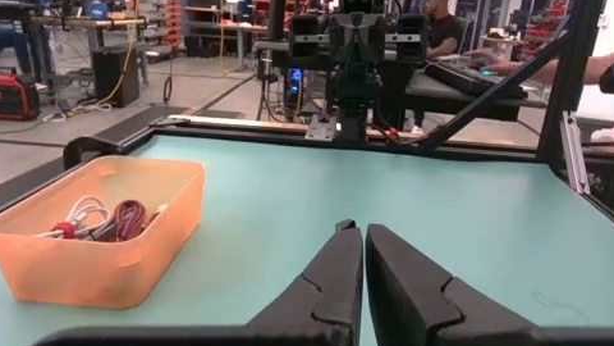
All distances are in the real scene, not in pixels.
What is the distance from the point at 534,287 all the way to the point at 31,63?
4.034 m

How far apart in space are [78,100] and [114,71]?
1.319ft

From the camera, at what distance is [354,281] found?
0.236 ft

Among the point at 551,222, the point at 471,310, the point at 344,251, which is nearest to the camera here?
the point at 471,310

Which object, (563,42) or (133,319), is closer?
(133,319)

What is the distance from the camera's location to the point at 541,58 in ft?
2.191

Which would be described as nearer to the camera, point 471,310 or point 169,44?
point 471,310

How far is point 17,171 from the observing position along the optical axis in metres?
2.161

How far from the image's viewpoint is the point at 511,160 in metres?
0.748

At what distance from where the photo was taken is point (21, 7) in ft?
10.765

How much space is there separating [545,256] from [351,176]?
0.294 m

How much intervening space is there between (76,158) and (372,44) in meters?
0.492

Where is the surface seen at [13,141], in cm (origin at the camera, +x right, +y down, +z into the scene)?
(-170.7, -18.3, 247.2)

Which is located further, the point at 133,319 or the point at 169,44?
the point at 169,44

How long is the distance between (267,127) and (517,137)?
511 mm

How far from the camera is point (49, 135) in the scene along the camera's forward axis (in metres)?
2.573

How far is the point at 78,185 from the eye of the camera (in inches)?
17.77

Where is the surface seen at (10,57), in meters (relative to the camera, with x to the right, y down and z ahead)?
(-2.455, -0.962, 3.514)

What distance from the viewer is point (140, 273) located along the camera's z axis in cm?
35.0

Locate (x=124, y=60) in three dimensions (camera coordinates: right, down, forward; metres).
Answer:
(-1.537, -0.947, 3.551)

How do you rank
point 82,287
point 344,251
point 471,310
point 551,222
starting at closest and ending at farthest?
point 471,310 → point 344,251 → point 82,287 → point 551,222

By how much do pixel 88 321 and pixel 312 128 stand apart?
532mm

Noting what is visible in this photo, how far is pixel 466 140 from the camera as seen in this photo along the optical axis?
0.823 m
